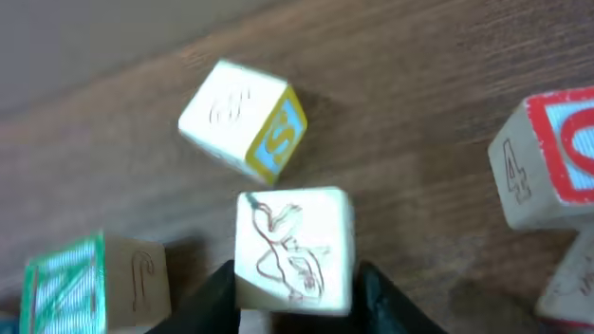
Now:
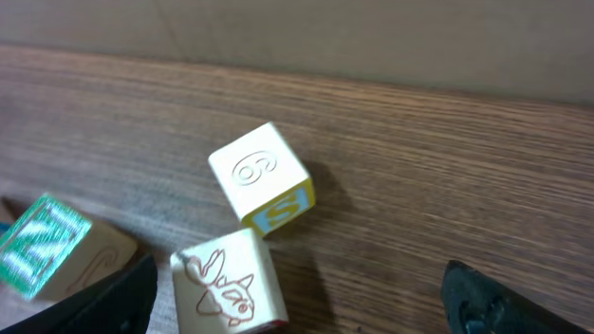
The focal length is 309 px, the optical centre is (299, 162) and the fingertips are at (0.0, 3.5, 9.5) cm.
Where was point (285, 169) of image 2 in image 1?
[260, 88]
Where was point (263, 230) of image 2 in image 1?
[271, 171]
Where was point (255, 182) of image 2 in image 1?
[239, 116]
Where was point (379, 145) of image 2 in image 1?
[335, 43]
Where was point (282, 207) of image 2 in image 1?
[278, 134]
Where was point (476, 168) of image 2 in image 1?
[435, 14]
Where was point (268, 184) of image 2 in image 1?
[252, 112]
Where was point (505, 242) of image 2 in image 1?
[498, 58]
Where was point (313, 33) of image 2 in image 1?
out of view
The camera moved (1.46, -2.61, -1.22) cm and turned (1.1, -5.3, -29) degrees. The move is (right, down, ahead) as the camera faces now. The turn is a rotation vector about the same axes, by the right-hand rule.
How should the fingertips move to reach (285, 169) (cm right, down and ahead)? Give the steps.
Match in image 1: (260, 88)
Lens distortion: small
Without the rotation = (260, 88) rotated by (-1.1, 5.3, 29) degrees = (327, 92)
Disparity in y = 92 - 169 = -77 px
Pixels from centre = 92 - 162 = -70 px
Depth = (focal length * move down - pixels from centre * move ahead) / disparity = (309 * (-2.61) - (-70) * (-1.22)) / (-77) = (-806.49 - 85.4) / (-77) = -891.89 / (-77) = 11.6 cm
Right of the camera = (x - centre x) * depth / focal length = (285 - 299) * 11.6 / 309 = -0.5 cm
Down from the camera = (y - centre y) * depth / focal length = (169 - 162) * 11.6 / 309 = 0.3 cm
From the fingertips = (right, down, depth) - fingertips = (-0.5, 0.3, 11.6) - (0.0, 3.5, 9.5) = (-0.5, -3.2, 2.1) cm
Is that point where the fingertips would close? no
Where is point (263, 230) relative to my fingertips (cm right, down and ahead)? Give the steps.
Match in image 1: (271, 171)
Lens distortion: small
Without the rotation = (271, 171) rotated by (-1.1, 5.3, 29) degrees = (296, 169)
Disparity in y = 169 - 230 = -61 px
Pixels from centre = 169 - 162 = 7 px
Depth = (focal length * move down - pixels from centre * move ahead) / disparity = (309 * (-2.61) - 7 * (-1.22)) / (-61) = (-806.49 - (-8.54)) / (-61) = -797.95 / (-61) = 13.1 cm
Right of the camera = (x - centre x) * depth / focal length = (263 - 299) * 13.1 / 309 = -1.5 cm
Down from the camera = (y - centre y) * depth / focal length = (230 - 162) * 13.1 / 309 = 2.9 cm
From the fingertips = (right, down, depth) - fingertips = (-1.5, 2.9, 13.1) - (0.0, 3.5, 9.5) = (-1.5, -0.6, 3.6) cm
Is that point where the fingertips would close? no
